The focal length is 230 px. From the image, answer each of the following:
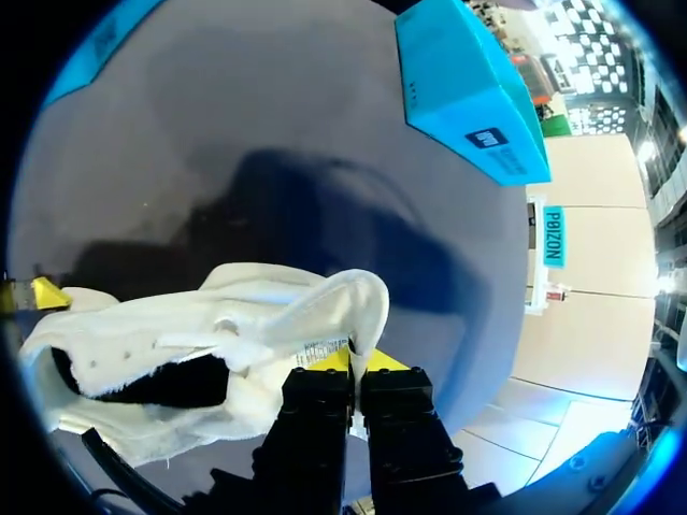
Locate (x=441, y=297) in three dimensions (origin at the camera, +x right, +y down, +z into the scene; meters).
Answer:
(0.140, 0.057, 0.301)

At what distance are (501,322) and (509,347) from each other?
0.595ft

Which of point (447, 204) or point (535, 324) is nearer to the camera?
point (447, 204)

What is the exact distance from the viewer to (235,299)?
125mm

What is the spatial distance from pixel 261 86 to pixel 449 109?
209mm

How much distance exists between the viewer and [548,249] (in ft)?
3.322

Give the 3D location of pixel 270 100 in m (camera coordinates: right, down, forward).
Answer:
(-0.072, -0.148, 0.168)

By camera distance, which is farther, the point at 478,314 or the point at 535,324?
the point at 535,324

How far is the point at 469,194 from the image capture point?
34.1 cm

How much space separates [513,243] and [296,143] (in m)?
0.588

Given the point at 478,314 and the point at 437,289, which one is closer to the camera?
the point at 437,289

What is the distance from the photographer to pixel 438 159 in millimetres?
293

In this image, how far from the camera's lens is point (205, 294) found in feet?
0.386

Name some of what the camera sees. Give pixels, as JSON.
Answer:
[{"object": "tongue", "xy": [323, 295]}]

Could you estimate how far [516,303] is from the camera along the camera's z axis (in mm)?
534

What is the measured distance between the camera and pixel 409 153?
260mm

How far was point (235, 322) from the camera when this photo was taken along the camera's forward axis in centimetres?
11.9

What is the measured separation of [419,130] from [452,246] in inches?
7.01
